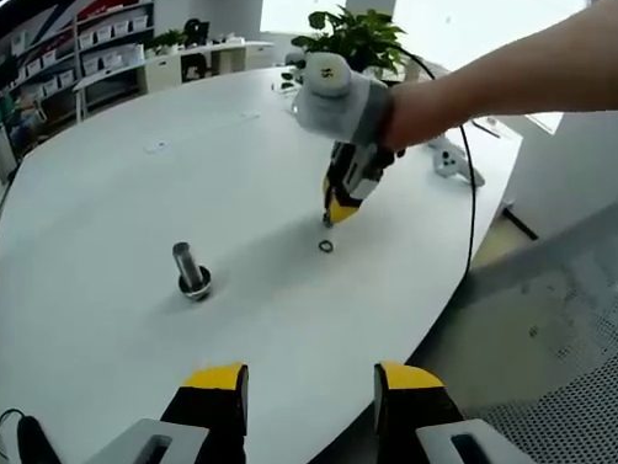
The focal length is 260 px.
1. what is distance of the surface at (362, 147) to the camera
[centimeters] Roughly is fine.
24 cm
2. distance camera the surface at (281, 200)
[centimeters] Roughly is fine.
38 cm
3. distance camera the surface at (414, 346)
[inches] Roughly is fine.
9 in
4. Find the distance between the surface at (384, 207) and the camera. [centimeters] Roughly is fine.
40 cm
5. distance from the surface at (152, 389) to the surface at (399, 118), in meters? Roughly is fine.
0.34 m
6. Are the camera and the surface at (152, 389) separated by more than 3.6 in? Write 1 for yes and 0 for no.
1
